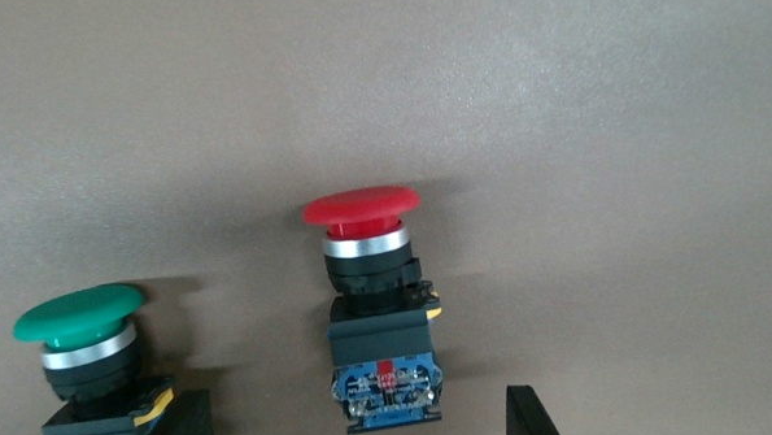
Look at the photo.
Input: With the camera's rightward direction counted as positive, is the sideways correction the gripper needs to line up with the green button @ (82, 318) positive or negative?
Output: negative
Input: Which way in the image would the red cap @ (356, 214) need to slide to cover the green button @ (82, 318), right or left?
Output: left
